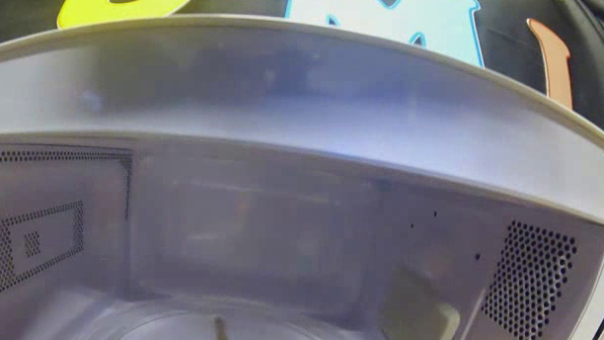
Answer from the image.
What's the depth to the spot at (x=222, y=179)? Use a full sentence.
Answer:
The range from the camera to the spot at (x=222, y=179) is 0.292 meters.
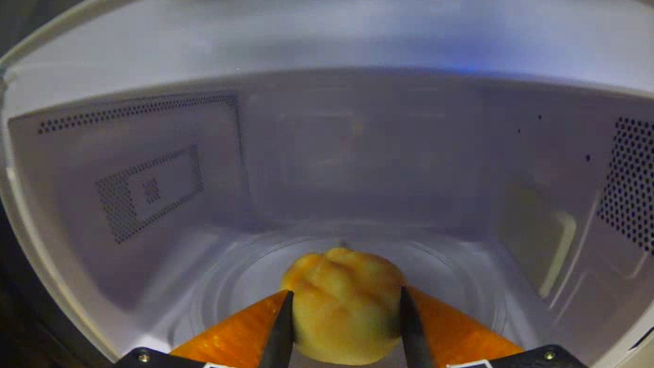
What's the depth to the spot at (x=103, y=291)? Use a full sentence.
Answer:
The range from the camera to the spot at (x=103, y=291) is 0.131 meters.
